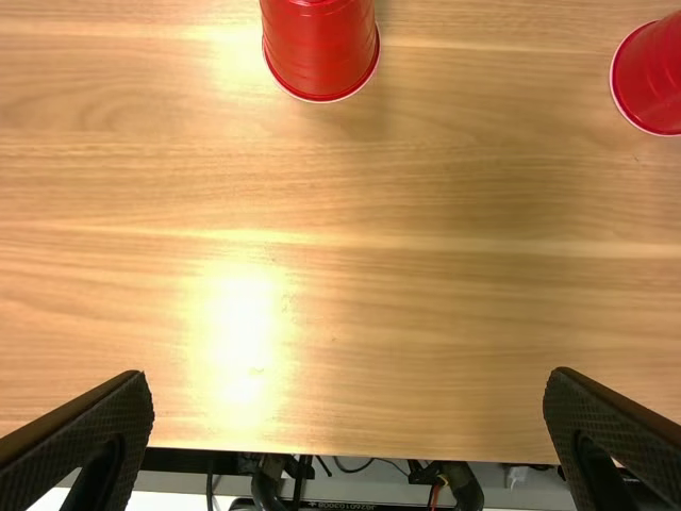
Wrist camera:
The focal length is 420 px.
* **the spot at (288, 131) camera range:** 13.3 inches
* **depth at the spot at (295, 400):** 13.5 inches
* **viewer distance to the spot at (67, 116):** 13.2 inches
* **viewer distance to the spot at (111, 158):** 13.3 inches
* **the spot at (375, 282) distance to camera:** 13.4 inches
